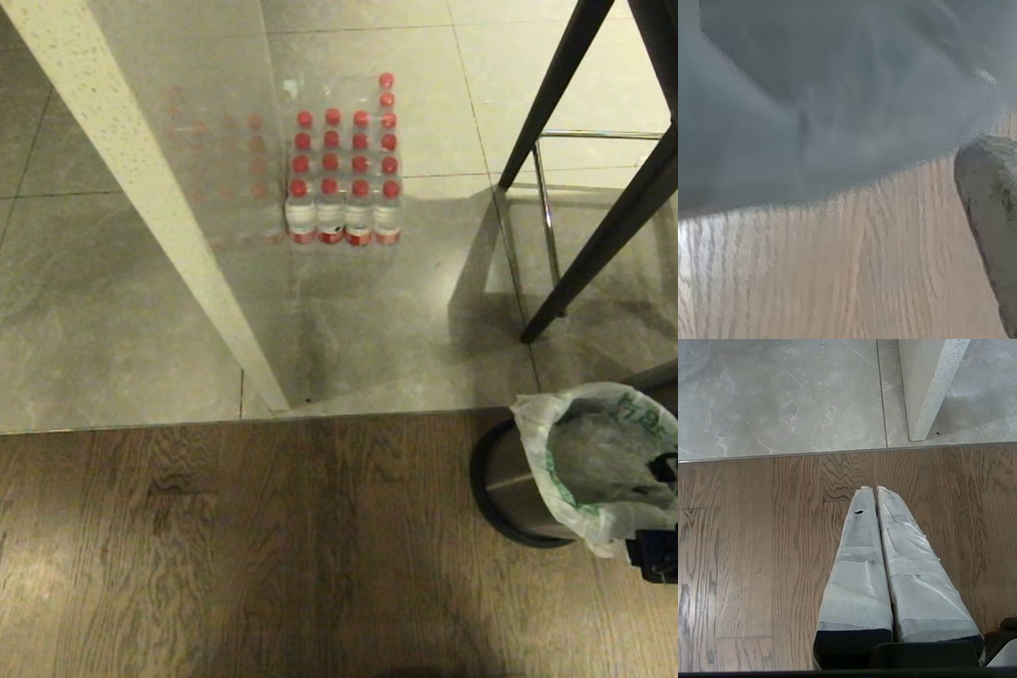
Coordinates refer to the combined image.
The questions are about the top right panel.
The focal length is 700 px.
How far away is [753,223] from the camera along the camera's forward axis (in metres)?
0.488

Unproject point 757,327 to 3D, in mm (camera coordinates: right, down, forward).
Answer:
(-70, 126, 557)

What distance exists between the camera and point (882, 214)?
1.731 feet

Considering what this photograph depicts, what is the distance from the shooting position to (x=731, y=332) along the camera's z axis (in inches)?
21.70

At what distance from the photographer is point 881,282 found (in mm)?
572

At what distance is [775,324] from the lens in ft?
1.843

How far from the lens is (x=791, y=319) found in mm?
564

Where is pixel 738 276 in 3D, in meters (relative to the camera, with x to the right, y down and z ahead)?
(-0.080, 0.079, 0.518)

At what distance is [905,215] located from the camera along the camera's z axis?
21.13 inches

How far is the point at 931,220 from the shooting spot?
1.802 feet

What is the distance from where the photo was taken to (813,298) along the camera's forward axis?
21.97 inches
